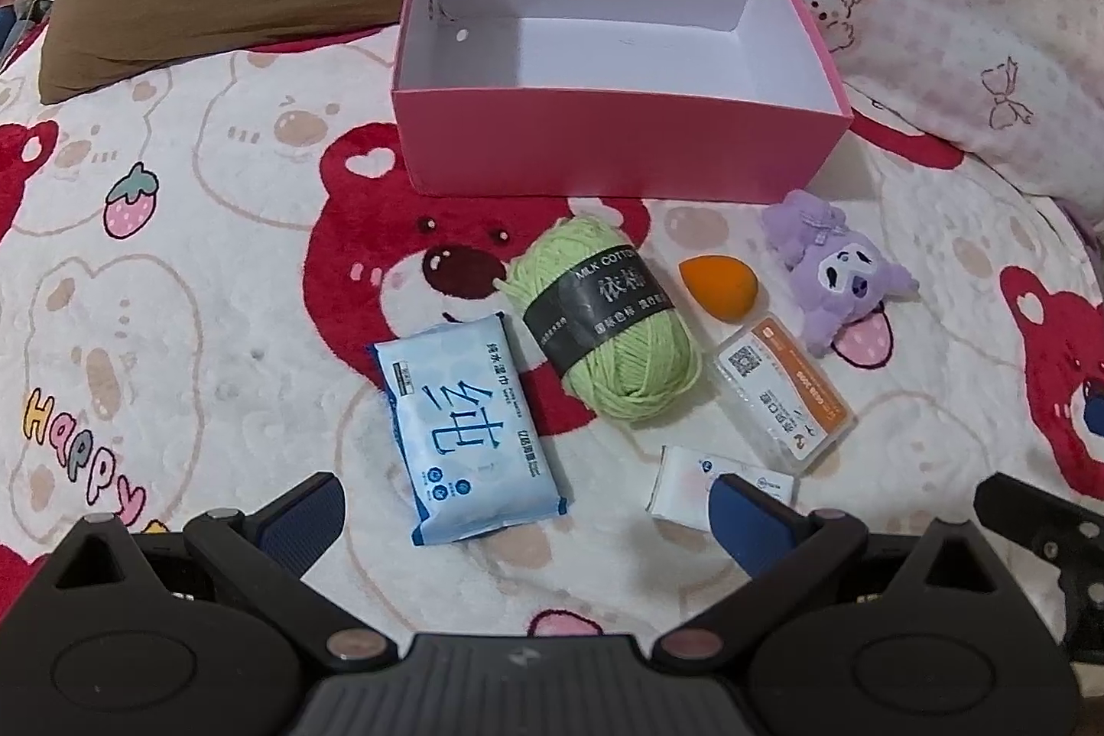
Of the two, the pink box and the blue wipes pack, the farther is the pink box.
The real width of the blue wipes pack is roughly 7.3 cm.
The purple plush toy sits 33.5 cm from the camera.
Of the green yarn ball and the orange makeup sponge, the camera is farther from the orange makeup sponge.
